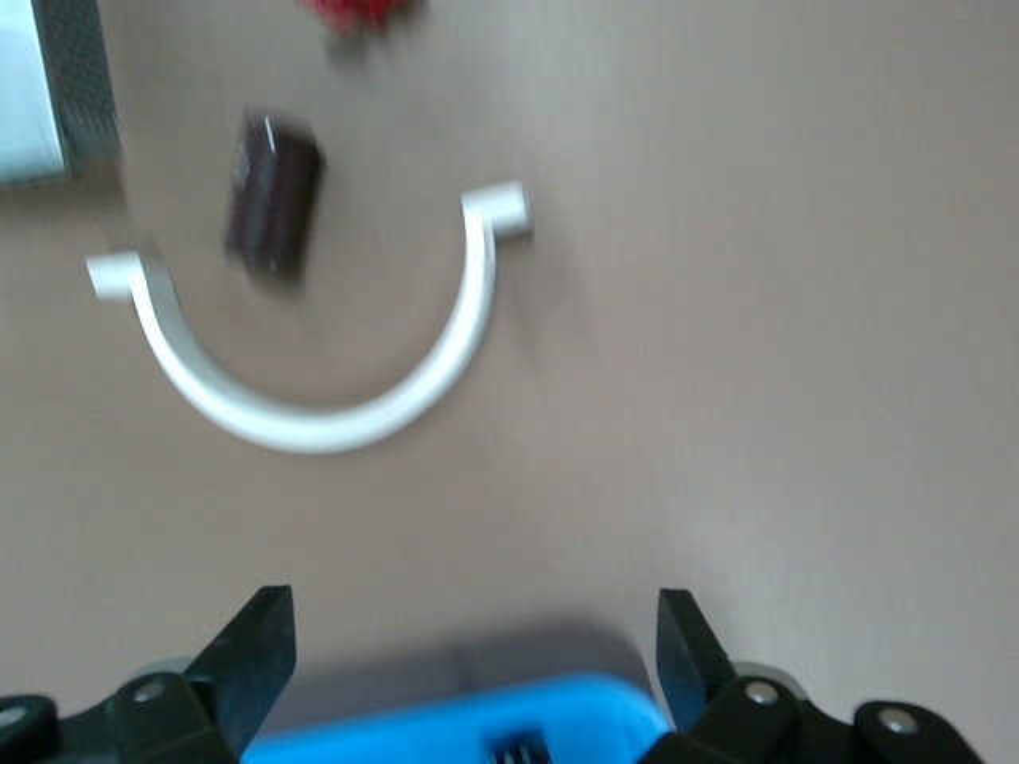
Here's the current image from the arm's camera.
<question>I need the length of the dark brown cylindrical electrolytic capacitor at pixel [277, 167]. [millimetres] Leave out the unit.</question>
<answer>66</answer>
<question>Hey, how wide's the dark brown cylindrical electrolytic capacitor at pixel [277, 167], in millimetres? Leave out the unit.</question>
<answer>34</answer>
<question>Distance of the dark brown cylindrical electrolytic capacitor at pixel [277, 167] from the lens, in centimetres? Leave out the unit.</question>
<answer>26.0</answer>
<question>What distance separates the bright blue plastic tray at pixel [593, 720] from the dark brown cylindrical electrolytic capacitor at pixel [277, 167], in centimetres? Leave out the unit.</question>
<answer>29.2</answer>
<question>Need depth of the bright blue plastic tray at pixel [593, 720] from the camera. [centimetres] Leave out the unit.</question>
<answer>29.7</answer>
